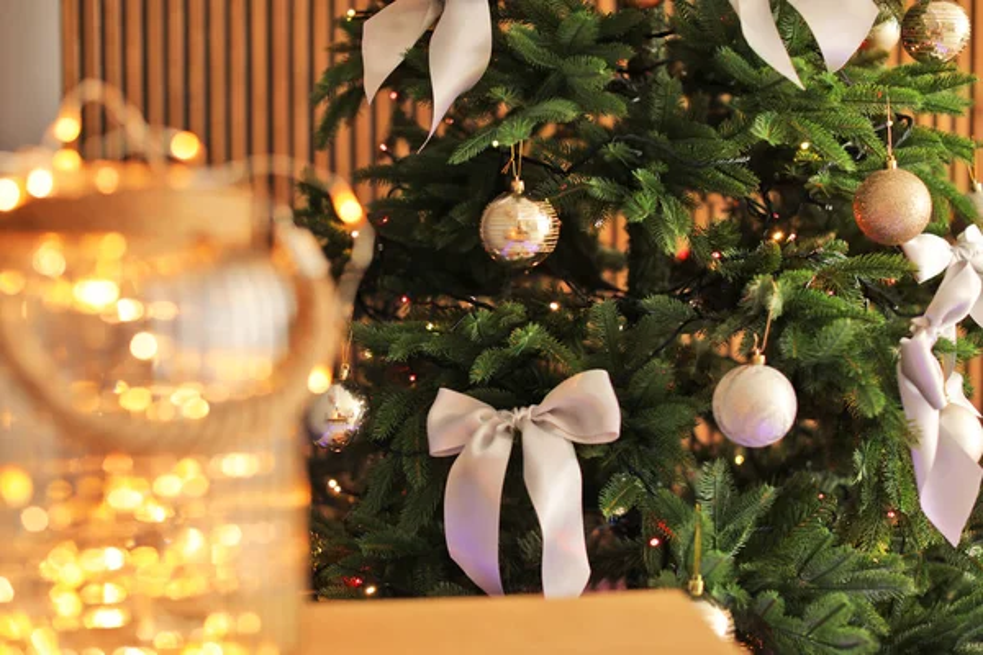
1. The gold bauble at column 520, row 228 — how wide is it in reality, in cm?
Around 7.7 cm
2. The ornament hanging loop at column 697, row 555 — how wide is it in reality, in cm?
Around 0.7 cm
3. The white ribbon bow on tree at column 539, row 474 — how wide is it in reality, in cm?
Around 15.1 cm
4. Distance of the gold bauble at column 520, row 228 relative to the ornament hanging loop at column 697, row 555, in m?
Around 0.437 m
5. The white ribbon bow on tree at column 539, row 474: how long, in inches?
Around 8.5 in
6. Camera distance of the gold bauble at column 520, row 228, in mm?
Around 1684 mm
